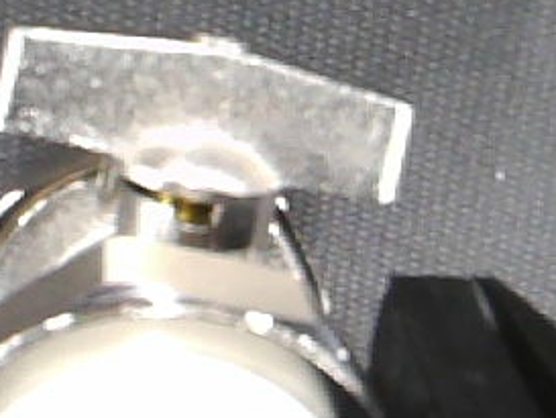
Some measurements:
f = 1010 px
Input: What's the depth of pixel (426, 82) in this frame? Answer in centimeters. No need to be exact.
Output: about 17 centimeters
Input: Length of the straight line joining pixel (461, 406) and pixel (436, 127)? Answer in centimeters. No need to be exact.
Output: about 9 centimeters
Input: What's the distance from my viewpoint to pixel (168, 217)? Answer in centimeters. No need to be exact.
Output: about 11 centimeters
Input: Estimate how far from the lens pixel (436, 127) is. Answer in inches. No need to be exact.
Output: about 7 inches
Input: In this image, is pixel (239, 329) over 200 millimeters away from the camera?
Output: no
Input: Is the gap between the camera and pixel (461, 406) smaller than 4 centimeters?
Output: no
